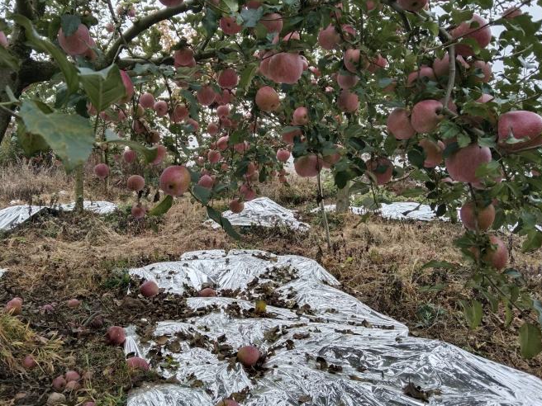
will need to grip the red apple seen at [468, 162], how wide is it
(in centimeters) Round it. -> 8 cm
